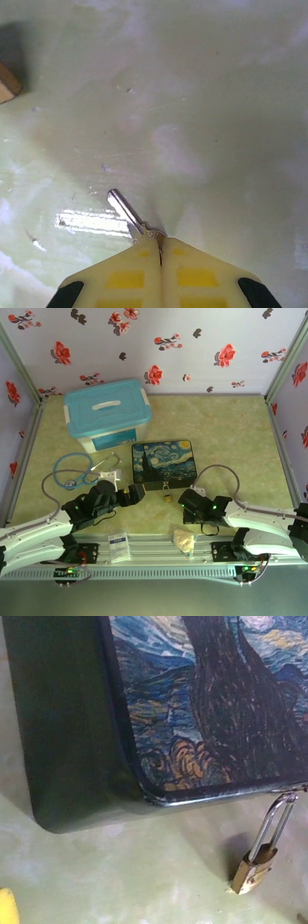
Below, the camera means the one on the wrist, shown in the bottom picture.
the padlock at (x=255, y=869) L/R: right
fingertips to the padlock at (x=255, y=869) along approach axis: 9.7 cm
